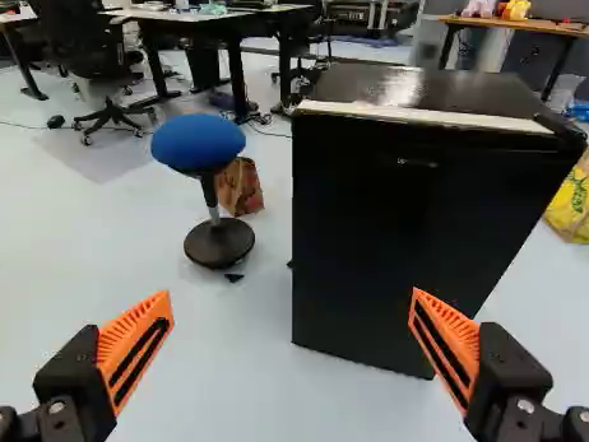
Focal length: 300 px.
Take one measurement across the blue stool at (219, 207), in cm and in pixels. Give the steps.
Real size: about 57.6 cm
Endpoints: (187, 114), (237, 260)
Size in pixels = sqrt((237 - 187)^2 + (260 - 114)^2) = 154 px
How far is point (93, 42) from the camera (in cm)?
180.6
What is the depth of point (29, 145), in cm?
229.7
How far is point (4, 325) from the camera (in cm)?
109.2
